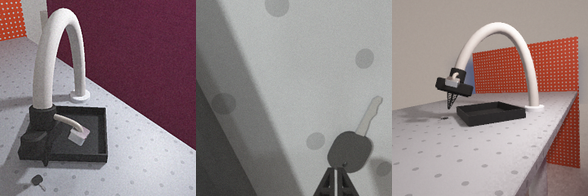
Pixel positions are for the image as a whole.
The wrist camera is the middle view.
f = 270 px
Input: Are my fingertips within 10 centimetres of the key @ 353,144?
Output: Yes.
